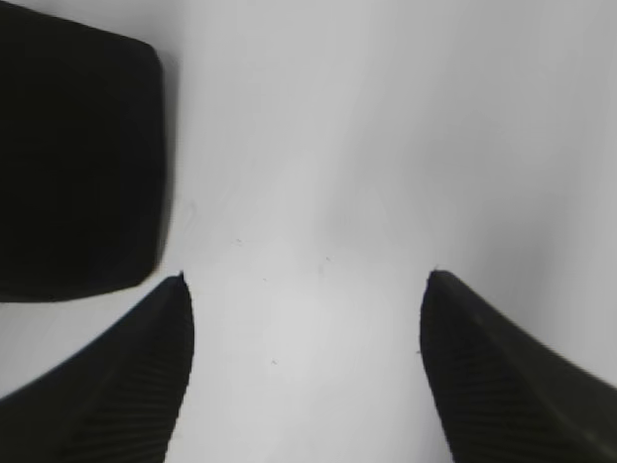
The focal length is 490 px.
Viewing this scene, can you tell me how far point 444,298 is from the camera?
10.4 centimetres

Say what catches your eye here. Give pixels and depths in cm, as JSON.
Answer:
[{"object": "bag", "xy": [72, 151], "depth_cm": 23.6}]

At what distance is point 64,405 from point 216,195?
0.248 metres

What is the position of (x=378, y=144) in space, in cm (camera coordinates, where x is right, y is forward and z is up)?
(4.2, 29.2, 5.3)

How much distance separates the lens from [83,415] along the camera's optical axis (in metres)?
0.067

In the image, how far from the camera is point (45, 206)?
0.226m

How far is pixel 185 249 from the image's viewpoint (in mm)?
319

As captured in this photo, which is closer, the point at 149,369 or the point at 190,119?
the point at 149,369

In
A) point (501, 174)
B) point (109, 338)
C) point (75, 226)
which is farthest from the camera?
point (501, 174)

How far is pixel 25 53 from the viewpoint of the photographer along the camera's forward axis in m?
0.218

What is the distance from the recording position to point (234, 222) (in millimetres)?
311

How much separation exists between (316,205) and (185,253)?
9.3 centimetres

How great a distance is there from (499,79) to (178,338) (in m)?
0.245

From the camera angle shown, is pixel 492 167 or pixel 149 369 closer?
pixel 149 369

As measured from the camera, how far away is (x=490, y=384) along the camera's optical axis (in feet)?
0.271

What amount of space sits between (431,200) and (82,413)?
25.0 centimetres

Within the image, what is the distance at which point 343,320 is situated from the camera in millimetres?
307

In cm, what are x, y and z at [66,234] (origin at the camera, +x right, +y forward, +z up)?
(-11.6, 23.8, -0.1)
